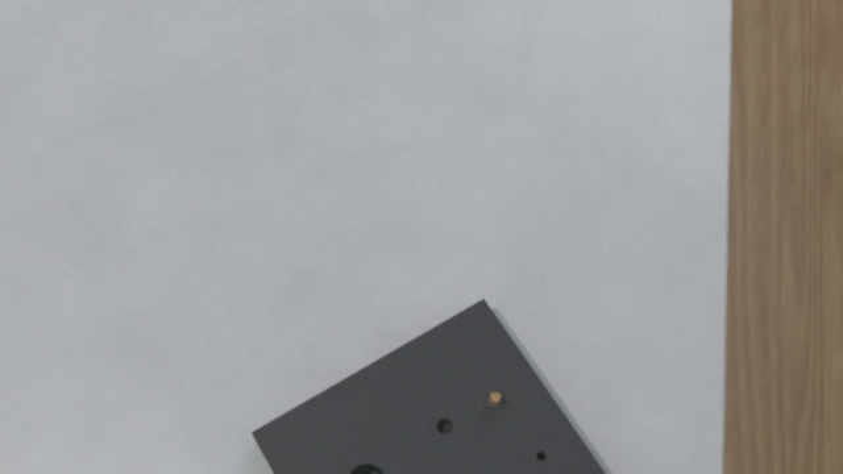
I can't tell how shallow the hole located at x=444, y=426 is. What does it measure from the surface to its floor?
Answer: 0.8 centimetres
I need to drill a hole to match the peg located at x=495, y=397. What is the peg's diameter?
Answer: 0.6 centimetres
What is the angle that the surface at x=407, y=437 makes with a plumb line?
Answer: 90°
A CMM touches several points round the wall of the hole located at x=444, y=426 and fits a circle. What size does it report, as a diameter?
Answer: 0.9 centimetres
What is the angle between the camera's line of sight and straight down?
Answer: 26°
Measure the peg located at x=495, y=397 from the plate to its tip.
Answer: 0.9 centimetres
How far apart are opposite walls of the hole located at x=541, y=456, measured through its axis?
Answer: 0.5 centimetres
